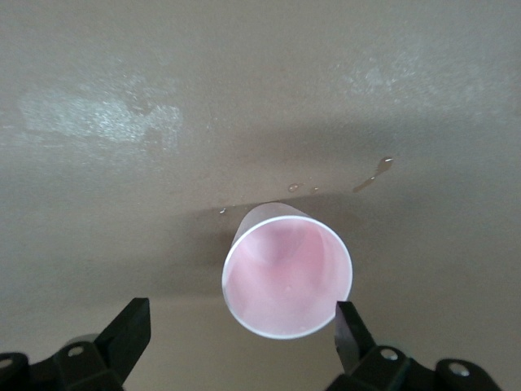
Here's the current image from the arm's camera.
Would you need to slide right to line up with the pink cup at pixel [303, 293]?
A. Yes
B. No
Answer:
A.
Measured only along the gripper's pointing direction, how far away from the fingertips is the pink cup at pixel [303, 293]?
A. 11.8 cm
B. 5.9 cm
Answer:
B.
